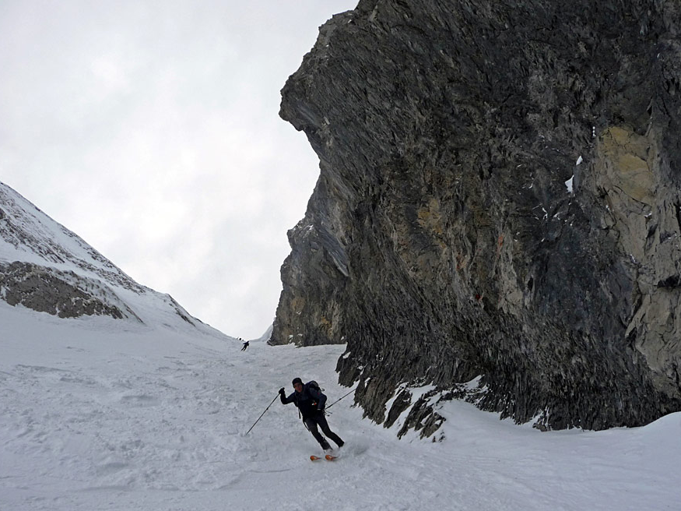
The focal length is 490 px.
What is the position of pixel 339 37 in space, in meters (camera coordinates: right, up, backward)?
(-0.02, 7.10, -15.96)

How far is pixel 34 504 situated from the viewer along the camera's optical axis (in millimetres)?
6909

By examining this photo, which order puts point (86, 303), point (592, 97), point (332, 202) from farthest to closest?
1. point (86, 303)
2. point (332, 202)
3. point (592, 97)

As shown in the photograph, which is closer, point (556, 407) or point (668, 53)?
point (668, 53)

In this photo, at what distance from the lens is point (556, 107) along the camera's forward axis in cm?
1028

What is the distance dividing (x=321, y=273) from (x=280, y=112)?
23369 mm

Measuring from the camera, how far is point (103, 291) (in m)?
42.1

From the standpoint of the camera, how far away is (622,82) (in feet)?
28.9

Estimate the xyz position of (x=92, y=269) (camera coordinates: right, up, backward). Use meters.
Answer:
(-30.43, -1.77, -59.85)

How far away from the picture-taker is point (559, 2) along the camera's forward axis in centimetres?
972

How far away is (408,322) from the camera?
18.8m

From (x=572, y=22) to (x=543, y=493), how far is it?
8478 millimetres

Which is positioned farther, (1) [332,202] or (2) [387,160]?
(1) [332,202]

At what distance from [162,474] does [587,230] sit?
9.26 m

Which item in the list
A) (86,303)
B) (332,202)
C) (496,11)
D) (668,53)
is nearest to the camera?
(668,53)

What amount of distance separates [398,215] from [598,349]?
28.9 feet

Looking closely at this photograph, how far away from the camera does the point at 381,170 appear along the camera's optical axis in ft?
57.7

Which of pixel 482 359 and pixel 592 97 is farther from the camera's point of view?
pixel 482 359

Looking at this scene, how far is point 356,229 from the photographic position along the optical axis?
2209cm

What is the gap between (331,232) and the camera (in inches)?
1148

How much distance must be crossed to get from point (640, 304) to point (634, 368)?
108 centimetres

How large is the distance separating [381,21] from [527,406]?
11106 mm

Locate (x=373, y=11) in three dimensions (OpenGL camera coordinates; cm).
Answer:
(99, 719, -1448)
